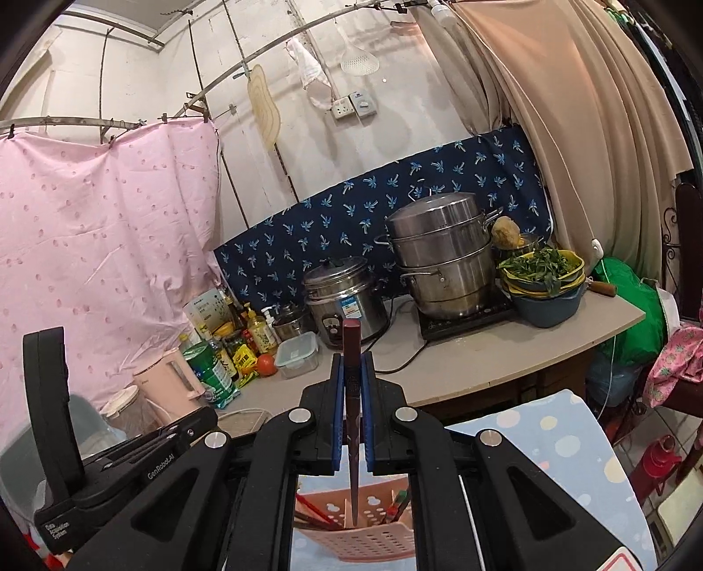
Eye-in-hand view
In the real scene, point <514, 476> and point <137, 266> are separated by 1.090 metres, point to point.
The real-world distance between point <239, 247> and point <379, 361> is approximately 0.812 metres.
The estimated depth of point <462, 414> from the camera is 0.653 metres.
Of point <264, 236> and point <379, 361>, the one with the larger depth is point <264, 236>.
